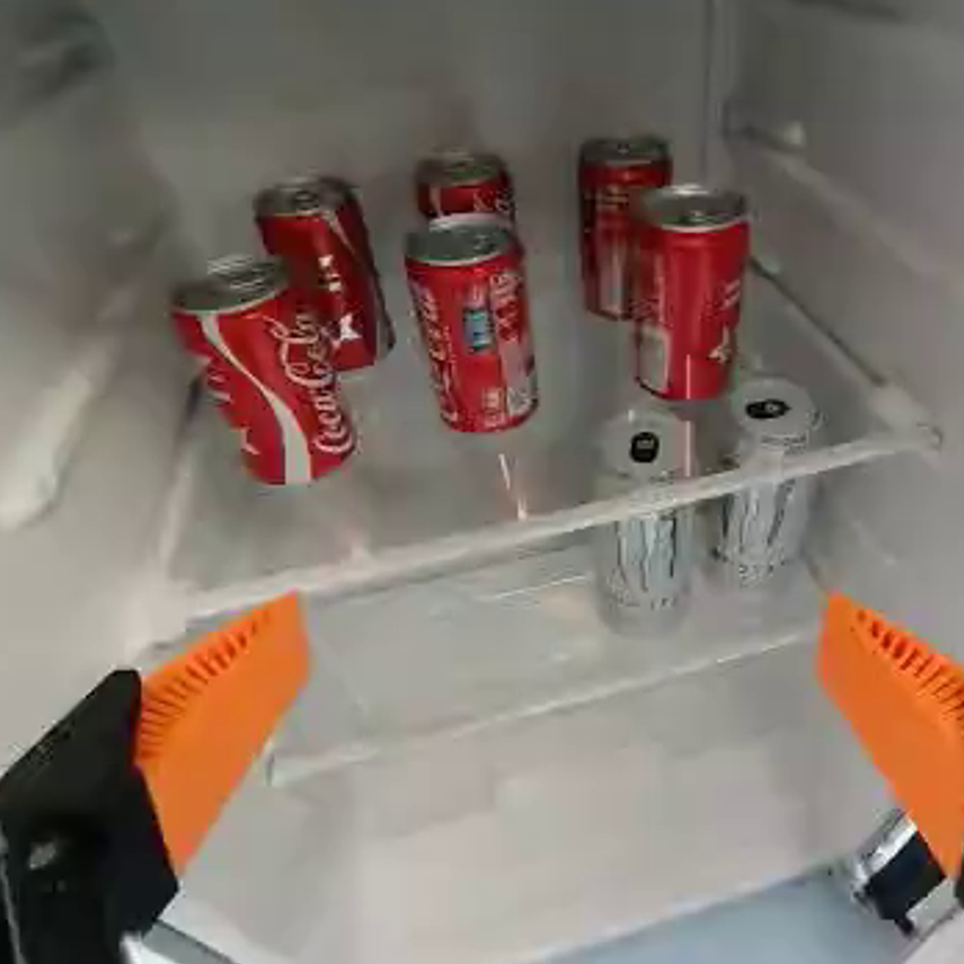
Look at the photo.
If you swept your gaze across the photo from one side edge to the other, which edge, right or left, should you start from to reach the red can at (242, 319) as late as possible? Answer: right
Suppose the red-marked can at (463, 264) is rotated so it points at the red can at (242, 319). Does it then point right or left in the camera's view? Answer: left
